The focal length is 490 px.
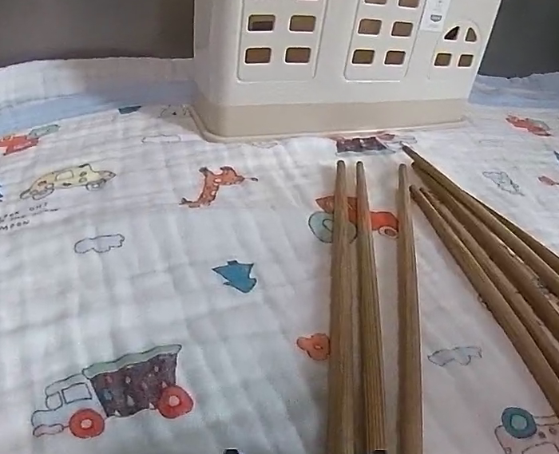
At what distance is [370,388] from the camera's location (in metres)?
0.152

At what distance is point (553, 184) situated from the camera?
0.957ft

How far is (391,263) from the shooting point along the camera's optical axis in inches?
8.15

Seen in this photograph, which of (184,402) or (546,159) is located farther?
(546,159)

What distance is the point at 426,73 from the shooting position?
299mm

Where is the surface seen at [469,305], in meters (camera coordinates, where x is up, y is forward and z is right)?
(-0.030, 0.191, 0.079)

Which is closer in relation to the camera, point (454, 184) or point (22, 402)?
point (22, 402)

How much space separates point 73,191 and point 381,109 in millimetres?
188

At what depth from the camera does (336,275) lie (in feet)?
0.635

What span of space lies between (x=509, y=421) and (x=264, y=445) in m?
0.086

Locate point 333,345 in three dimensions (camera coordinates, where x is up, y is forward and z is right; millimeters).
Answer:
(-41, 166, 19)

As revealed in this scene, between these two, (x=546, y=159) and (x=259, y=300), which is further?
(x=546, y=159)

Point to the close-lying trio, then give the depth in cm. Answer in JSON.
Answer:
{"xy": [365, 384], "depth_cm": 15.4}

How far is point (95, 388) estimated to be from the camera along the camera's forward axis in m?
0.146

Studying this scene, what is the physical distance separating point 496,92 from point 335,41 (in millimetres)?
237

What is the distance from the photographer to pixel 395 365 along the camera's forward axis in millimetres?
163

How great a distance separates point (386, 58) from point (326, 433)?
8.79 inches

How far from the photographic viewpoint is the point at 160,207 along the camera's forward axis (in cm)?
22.6
